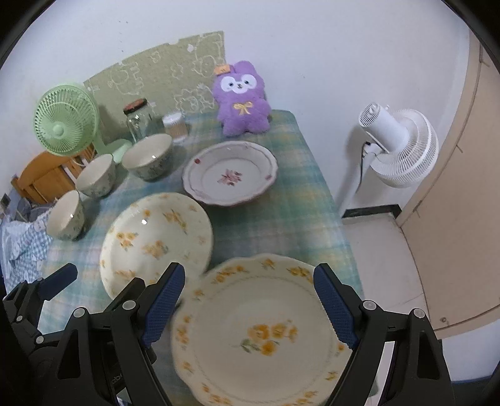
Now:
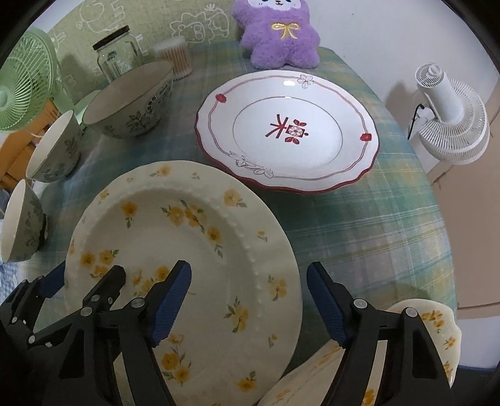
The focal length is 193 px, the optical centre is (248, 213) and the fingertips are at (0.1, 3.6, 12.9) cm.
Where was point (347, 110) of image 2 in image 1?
[265, 162]
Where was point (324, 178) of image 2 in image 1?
[234, 200]
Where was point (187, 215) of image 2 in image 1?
[174, 217]
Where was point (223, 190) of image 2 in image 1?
[189, 205]
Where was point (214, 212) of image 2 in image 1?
[184, 214]
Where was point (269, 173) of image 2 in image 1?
[210, 199]
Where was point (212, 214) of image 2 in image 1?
[184, 215]
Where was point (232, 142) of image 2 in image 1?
[199, 185]
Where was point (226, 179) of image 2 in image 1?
[191, 201]
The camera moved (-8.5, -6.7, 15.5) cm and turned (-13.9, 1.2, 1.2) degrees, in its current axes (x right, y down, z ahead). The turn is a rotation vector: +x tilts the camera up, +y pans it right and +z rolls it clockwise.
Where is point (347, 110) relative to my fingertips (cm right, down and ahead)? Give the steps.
Same point in image 1: (265, 162)
Lens distortion: too large to triangulate
Depth ≈ 16.8 cm
Right of the camera ≈ 10.7 cm
Down from the camera ≈ -11.3 cm
Offset = (right, down, depth) − fingertips = (10.7, -11.3, 16.8) − (0.1, 3.6, 12.9) = (10.6, -14.9, 3.9) cm
Between the fingers? no
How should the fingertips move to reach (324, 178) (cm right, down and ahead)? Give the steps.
Same point in image 1: (234, 200)
Lens distortion: small
Corrected for the turn = (234, 200) rotated by (13.9, -1.2, -1.2) degrees = (228, 152)
Parallax in x = 228 − 324 = -96 px
Pixels from centre = 228 − 248 = -20 px
Depth = (focal length × move right − pixels from centre × move ahead) / parallax = (193 × (-8.5) − (-20) × 15.5) / (-96) = (-1640.5 − (-310)) / (-96) = -1330.5 / (-96) = 13.9 cm
Right of the camera ≈ 5.9 cm
Down from the camera ≈ -2.7 cm
Offset = (right, down, depth) − fingertips = (5.9, -2.7, 13.9) − (0.1, 3.6, 12.9) = (5.8, -6.3, 1.0) cm
Between the fingers? no
